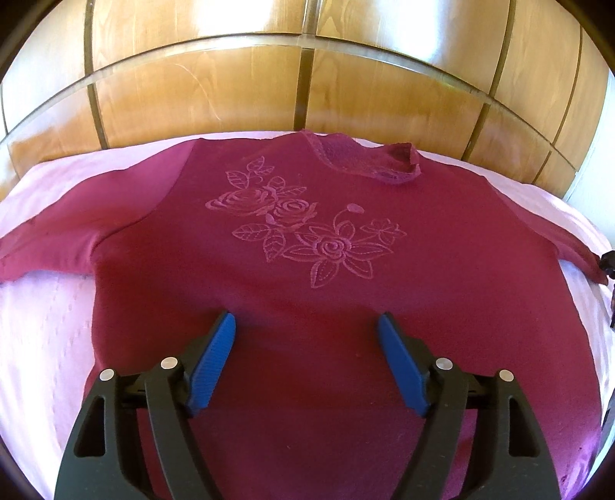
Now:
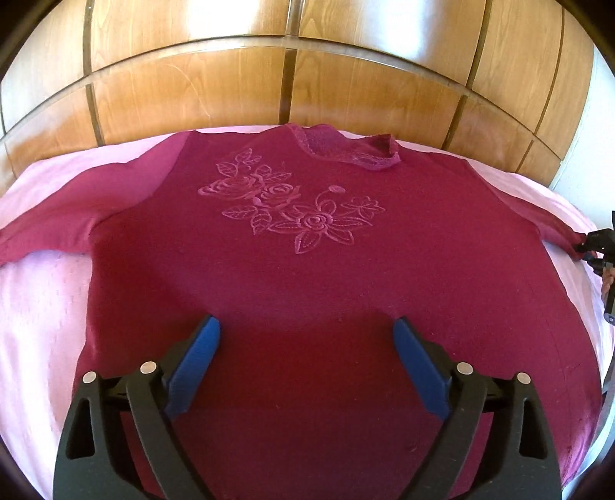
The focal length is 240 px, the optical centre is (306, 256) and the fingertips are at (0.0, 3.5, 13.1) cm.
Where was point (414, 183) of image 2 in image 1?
[436, 201]
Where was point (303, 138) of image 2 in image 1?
[319, 147]
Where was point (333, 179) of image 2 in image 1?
[351, 196]
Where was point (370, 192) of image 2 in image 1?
[390, 212]
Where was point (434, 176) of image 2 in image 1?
[456, 193]
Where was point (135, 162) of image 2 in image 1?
[138, 171]
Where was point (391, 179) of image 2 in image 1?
[412, 196]
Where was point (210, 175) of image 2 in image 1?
[219, 186]
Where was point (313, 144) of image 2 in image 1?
[330, 154]
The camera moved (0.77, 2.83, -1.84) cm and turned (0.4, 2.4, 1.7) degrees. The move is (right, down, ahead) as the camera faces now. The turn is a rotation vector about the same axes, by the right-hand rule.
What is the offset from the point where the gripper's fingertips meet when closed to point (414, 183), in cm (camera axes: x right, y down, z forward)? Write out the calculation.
Match in image 1: (436, 201)
Lens distortion: too large to triangulate
Estimated depth ≈ 21.1 cm
Right of the camera ≈ 10.6 cm
Down from the camera ≈ -7.2 cm
Offset = (right, down, depth) - fingertips = (10.6, -7.2, 21.1) - (0.0, 3.5, 13.1) = (10.6, -10.7, 8.0) cm
Between the fingers? no
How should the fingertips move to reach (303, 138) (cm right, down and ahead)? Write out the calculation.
Match in image 1: (319, 147)
Lens distortion: too large to triangulate
Estimated depth ≈ 24.1 cm
Right of the camera ≈ -0.4 cm
Down from the camera ≈ -12.9 cm
Offset = (right, down, depth) - fingertips = (-0.4, -12.9, 24.1) - (0.0, 3.5, 13.1) = (-0.4, -16.4, 11.0) cm
Between the fingers? no
